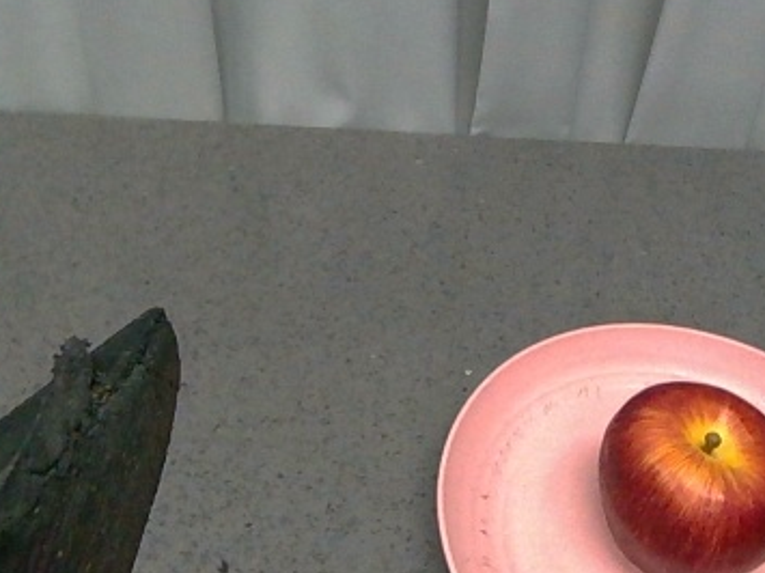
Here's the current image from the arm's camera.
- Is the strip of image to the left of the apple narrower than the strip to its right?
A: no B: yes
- A
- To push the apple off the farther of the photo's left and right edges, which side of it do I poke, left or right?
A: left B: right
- B
